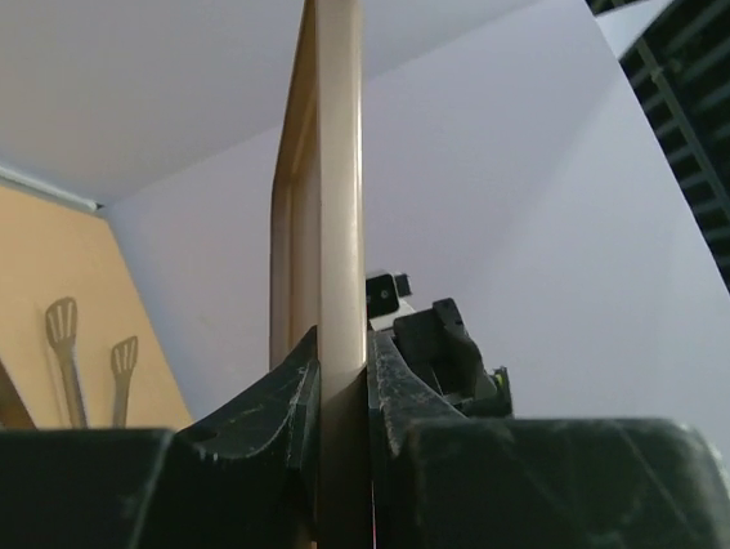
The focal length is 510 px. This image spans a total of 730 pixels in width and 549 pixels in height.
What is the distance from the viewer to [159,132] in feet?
2.507

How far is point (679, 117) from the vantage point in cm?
241.1

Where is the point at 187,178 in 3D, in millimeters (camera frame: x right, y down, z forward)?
(-319, -172, 908)

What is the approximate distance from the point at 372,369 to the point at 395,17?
0.753 meters

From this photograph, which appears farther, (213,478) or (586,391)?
(586,391)

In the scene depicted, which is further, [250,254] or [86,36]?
[250,254]

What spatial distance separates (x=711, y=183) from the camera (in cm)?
239.4

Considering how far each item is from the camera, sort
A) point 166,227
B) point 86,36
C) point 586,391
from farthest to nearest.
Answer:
point 166,227 → point 586,391 → point 86,36

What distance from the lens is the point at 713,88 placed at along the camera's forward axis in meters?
2.219

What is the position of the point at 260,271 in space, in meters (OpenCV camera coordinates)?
(-0.183, -0.005, 0.885)

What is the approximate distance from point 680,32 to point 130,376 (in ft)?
8.663

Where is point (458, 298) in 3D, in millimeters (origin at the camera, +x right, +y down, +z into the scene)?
(161, 41, 861)

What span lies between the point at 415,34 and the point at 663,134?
2.317 metres

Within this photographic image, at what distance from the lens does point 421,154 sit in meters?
0.879

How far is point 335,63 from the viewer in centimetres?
13.1

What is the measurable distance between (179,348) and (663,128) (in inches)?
104.46

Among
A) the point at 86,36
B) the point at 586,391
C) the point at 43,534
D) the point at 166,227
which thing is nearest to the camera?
the point at 43,534

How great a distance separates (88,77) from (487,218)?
0.617 m

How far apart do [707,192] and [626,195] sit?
205.5 centimetres

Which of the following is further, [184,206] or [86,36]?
[184,206]

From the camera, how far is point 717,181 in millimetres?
2369

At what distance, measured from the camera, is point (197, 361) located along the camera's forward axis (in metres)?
0.874

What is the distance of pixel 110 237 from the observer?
88.2 centimetres
